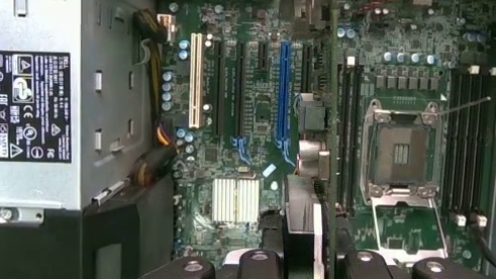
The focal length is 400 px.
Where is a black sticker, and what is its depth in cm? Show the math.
Pixel: (26, 85)
Edge pixels: (27, 52), (27, 161)
Span in pixels = 161 - 52 = 109 px
Actual span ≈ 6.4 cm
Distance from the camera = focal length × actual span / span in pixels = 400 × 6.4 / 109 = 23.5 cm
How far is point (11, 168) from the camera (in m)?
0.232
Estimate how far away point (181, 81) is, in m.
0.372
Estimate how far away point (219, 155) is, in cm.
38.0
